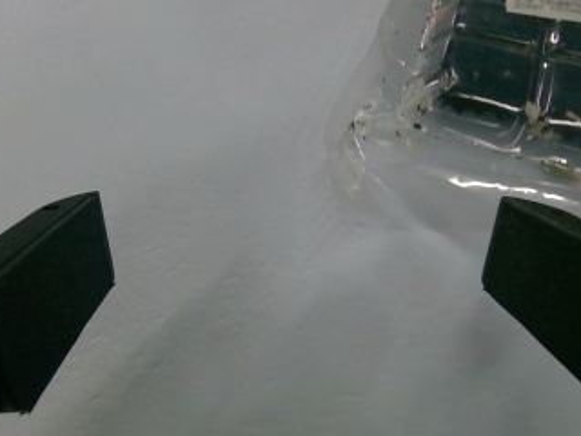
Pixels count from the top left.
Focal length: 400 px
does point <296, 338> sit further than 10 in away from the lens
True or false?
false

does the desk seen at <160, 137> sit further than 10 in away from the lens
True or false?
false

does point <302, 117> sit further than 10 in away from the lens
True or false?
false

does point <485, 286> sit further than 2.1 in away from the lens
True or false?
true

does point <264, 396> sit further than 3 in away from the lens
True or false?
true

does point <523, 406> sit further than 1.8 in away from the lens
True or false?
true

